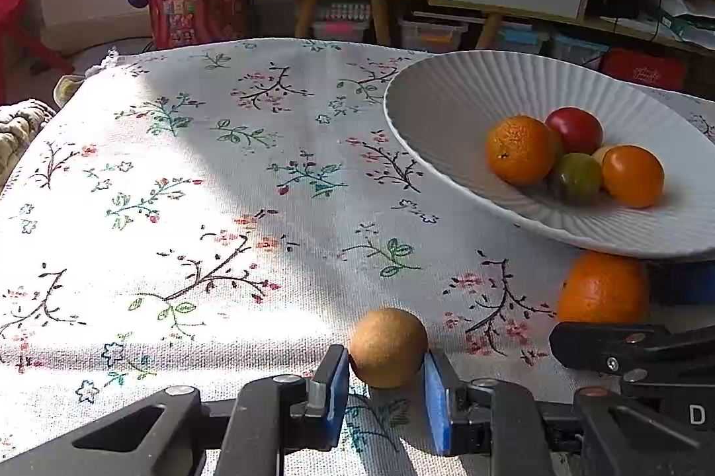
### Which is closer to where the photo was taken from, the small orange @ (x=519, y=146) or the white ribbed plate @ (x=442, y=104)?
The small orange

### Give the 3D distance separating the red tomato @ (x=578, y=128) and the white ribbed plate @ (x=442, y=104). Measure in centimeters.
Approximately 8.1 centimeters

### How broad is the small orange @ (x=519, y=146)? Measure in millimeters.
Approximately 37 millimeters

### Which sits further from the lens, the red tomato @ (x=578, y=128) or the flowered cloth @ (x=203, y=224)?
The red tomato

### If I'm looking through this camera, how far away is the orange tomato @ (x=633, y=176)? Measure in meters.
Approximately 0.230 meters

